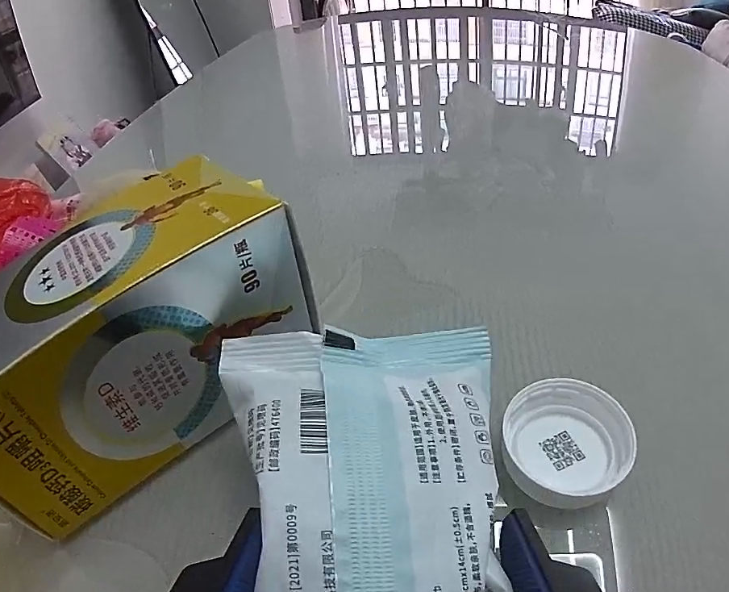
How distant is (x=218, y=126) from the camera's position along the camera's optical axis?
0.391 metres

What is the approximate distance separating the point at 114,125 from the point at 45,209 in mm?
1492

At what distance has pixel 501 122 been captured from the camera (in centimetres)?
32.8

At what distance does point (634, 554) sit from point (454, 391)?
0.066m

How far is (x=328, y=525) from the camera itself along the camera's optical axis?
0.087 m

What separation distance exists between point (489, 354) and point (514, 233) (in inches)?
4.05

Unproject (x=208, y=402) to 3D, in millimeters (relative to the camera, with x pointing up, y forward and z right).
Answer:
(-29, 137, -46)

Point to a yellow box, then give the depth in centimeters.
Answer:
[102,357], 10.8 centimeters

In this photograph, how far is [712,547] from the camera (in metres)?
0.099

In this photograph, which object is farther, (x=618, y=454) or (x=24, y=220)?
(x=24, y=220)

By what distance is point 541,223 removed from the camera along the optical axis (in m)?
0.223

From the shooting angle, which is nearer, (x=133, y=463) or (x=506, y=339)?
(x=133, y=463)

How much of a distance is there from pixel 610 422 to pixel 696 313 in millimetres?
83

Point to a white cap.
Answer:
[568, 450]

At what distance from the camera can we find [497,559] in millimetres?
86

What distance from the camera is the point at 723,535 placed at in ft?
0.331

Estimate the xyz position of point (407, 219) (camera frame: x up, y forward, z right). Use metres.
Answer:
(0.036, 0.233, 0.020)

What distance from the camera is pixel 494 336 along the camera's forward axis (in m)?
0.168

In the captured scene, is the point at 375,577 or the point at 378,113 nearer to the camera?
the point at 375,577
